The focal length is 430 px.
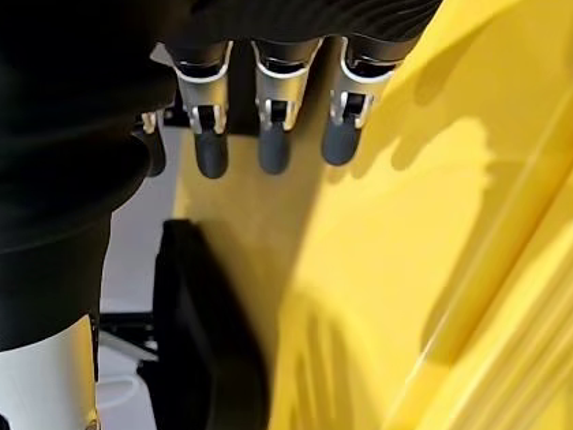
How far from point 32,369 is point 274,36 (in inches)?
3.00

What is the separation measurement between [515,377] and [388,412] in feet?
0.151

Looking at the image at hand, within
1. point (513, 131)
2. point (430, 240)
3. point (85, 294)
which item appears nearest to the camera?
point (85, 294)

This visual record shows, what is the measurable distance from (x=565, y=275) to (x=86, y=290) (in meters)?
0.112

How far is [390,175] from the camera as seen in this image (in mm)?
166

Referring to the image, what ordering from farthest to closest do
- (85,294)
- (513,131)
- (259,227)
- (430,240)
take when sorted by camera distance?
(259,227)
(430,240)
(513,131)
(85,294)

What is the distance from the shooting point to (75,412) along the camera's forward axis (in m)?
0.077

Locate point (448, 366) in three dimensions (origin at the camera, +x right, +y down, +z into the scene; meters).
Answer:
(0.051, 0.048, 0.139)

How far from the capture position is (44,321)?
0.063 meters

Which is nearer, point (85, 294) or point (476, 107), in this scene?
point (85, 294)

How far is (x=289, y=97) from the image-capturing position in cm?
14.2

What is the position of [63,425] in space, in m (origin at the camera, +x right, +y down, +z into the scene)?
(-0.042, 0.040, 0.077)

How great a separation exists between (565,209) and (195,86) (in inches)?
4.30

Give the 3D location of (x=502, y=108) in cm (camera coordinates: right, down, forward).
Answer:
(5.8, -2.9, 12.5)

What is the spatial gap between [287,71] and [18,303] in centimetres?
9.8

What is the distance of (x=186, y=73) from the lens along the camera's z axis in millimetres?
137

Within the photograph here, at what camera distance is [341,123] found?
141mm

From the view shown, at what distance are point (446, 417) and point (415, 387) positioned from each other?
1.4 cm

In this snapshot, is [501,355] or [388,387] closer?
[501,355]

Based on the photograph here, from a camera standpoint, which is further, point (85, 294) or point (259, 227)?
point (259, 227)

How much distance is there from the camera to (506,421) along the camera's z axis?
14.6 cm

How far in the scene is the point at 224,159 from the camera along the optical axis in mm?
176

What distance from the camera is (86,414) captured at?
0.080 m
